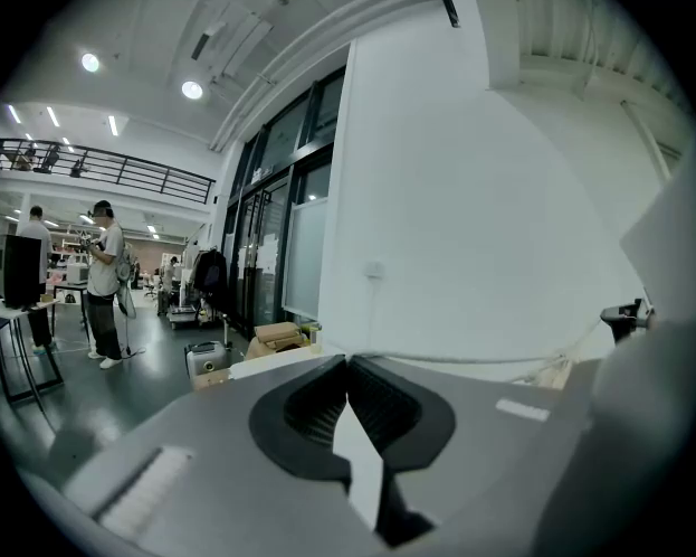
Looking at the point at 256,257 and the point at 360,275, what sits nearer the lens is the point at 360,275.
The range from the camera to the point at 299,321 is 2.0 m.
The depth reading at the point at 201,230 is 4.4 m.
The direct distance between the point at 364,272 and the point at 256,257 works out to 2.2 m.
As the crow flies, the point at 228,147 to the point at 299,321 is 6.2 m.
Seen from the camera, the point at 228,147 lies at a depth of 4.0 m.
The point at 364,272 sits 1.0 m from the camera.
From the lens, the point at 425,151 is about 0.8 m away.
